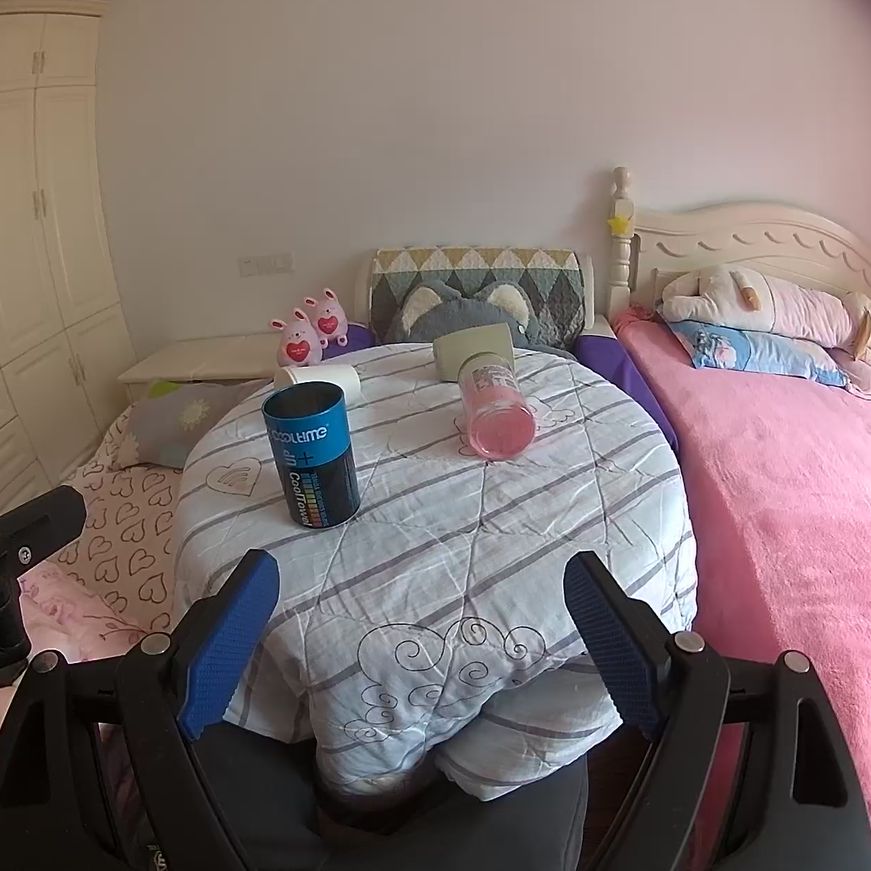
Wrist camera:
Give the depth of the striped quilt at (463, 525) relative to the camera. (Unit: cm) approximately 34.8cm
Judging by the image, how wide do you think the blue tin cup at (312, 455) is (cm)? approximately 6.0cm
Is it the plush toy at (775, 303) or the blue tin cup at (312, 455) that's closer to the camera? the blue tin cup
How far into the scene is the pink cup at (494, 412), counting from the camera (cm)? approximately 39.8cm
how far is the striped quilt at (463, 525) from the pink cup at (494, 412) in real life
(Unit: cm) approximately 11.4cm
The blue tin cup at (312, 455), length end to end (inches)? approximately 4.8in
